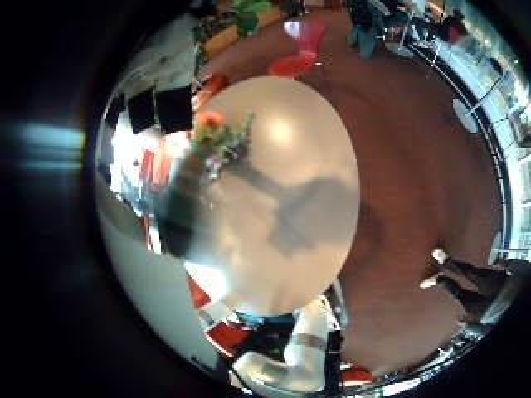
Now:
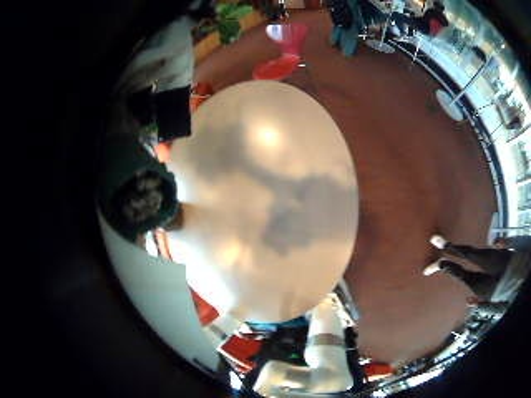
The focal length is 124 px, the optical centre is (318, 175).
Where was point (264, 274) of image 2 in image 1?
[259, 269]
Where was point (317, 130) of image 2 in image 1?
[327, 132]
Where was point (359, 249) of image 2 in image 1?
[357, 254]
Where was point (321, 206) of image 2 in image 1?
[322, 209]
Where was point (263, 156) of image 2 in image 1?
[270, 154]
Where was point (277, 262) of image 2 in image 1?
[274, 259]
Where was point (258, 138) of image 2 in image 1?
[267, 135]
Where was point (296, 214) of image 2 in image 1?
[296, 214]
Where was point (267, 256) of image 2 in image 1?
[265, 251]
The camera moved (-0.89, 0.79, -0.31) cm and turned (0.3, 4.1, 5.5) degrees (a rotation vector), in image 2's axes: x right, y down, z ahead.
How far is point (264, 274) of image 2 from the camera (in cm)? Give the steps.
Match in image 1: (259, 269)
Lens distortion: too large to triangulate
Estimated depth ≈ 24.4 cm
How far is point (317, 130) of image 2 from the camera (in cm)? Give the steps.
Match in image 1: (327, 132)
Lens distortion: small
Without the rotation = (327, 132) rotated by (-0.3, -4.1, -5.5) degrees = (314, 133)
Shift in x = 314 − 317 = -3 px, too small to triangulate
Estimated depth ≈ 31.1 cm
